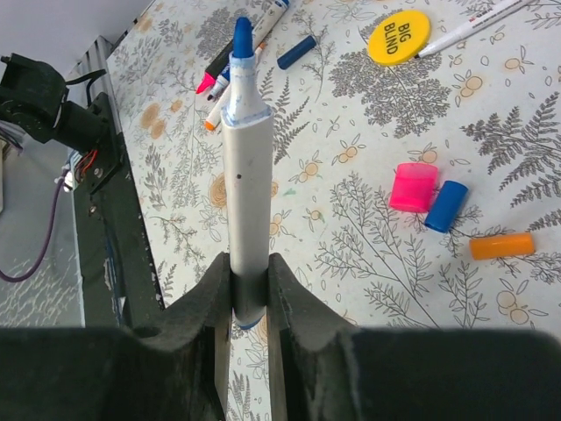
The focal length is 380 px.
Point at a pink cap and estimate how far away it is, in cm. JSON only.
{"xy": [414, 183], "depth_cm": 25.0}
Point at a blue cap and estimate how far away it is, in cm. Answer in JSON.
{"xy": [450, 199], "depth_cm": 23.4}
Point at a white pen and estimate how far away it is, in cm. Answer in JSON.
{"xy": [456, 37], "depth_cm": 27.9}
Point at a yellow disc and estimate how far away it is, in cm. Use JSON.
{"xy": [399, 39], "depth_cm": 30.8}
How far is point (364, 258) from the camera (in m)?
0.269
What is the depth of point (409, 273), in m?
0.247
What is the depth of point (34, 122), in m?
0.489
